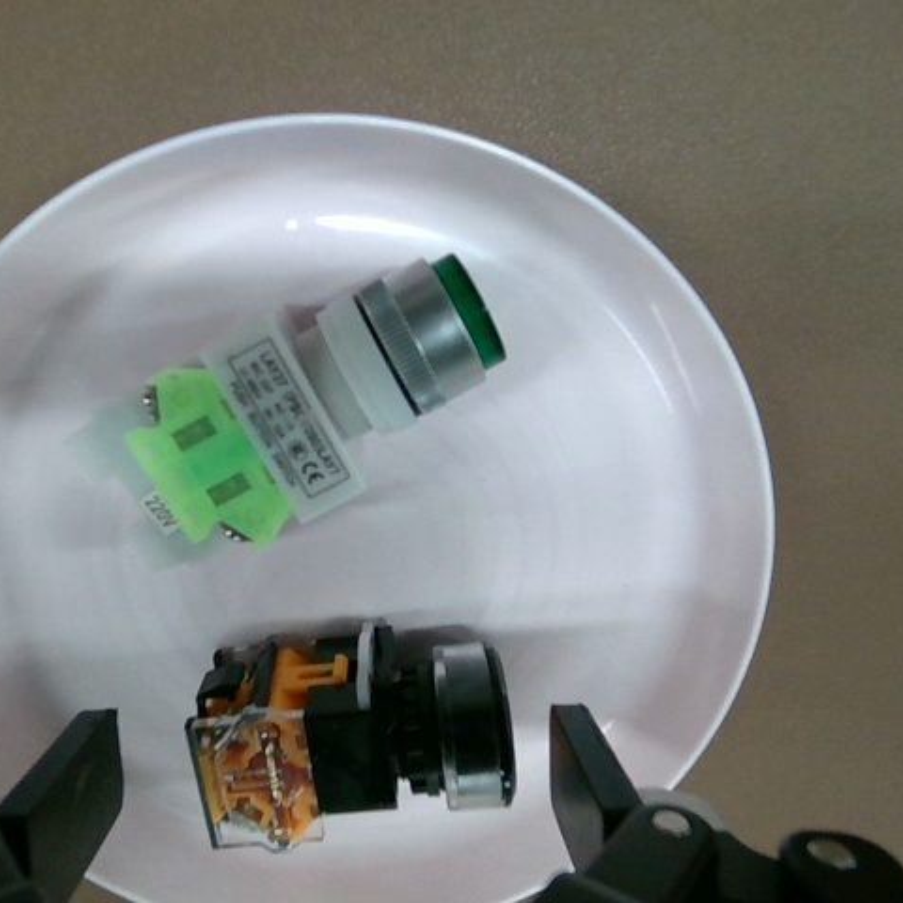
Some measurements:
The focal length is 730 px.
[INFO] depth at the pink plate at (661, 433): 157 mm.
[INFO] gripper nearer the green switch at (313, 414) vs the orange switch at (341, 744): The orange switch.
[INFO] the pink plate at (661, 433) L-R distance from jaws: Right: 71 mm.
